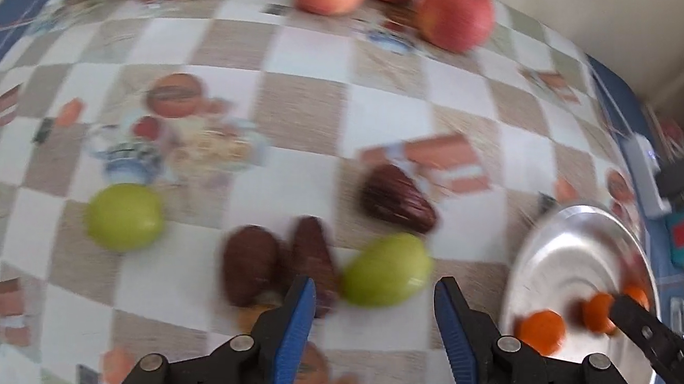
Is the green pear-shaped fruit at (387, 271) more than 9 centimetres wide, edge to edge? No
Okay, the basin versus the round green fruit at (125, 217): which one's closer to the camera? The round green fruit
For this image, determine the depth of the green pear-shaped fruit at (387, 271). Use centimetres. About 16.3 centimetres
From end to end, how long is the green pear-shaped fruit at (387, 271)? Use centimetres. About 5.3 centimetres
I want to know how far the checked tablecloth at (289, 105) is from the camera. Use centimetres. About 21.7 centimetres
